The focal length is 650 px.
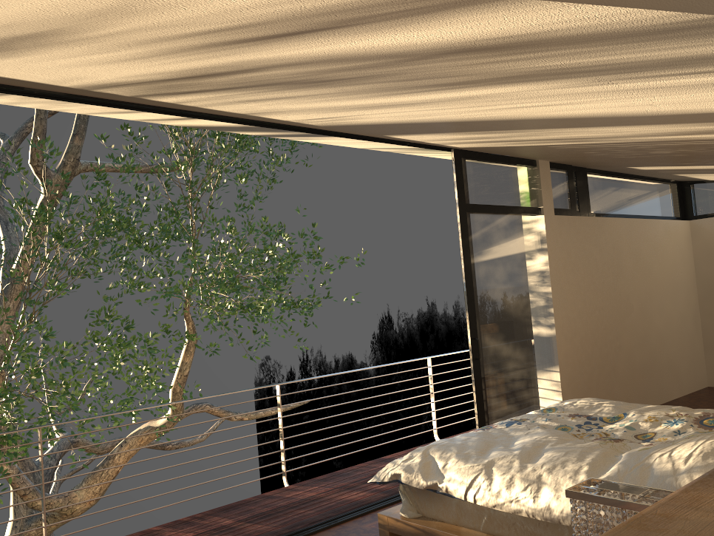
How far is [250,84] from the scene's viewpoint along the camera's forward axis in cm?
291

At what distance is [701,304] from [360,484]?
4954mm

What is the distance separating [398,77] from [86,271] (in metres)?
6.16

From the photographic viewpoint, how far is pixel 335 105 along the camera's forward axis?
3.34 meters

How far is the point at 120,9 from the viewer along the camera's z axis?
192cm

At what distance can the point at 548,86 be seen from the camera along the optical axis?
2698 millimetres

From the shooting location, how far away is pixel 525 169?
221 inches

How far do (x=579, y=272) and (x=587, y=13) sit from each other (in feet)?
14.7

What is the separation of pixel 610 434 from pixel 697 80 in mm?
1787

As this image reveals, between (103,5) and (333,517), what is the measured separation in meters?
3.29

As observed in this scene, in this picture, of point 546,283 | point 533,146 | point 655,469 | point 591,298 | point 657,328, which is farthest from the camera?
point 657,328

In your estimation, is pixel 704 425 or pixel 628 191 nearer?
pixel 704 425

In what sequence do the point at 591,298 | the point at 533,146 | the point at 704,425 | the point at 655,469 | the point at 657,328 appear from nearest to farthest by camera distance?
1. the point at 655,469
2. the point at 704,425
3. the point at 533,146
4. the point at 591,298
5. the point at 657,328

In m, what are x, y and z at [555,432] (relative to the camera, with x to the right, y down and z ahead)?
(1.01, 0.84, 3.29)

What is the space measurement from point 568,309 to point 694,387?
8.53 feet

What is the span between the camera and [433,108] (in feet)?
10.9

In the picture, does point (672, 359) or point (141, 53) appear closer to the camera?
point (141, 53)

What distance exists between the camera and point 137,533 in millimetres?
4294

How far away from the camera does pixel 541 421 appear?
3.63 m

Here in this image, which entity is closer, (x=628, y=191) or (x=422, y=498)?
(x=422, y=498)

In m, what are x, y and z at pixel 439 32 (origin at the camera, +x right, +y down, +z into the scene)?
(0.25, -0.73, 1.99)

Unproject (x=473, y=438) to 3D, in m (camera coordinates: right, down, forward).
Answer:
(0.61, 0.89, 3.39)

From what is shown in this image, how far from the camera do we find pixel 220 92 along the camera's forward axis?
10.3ft
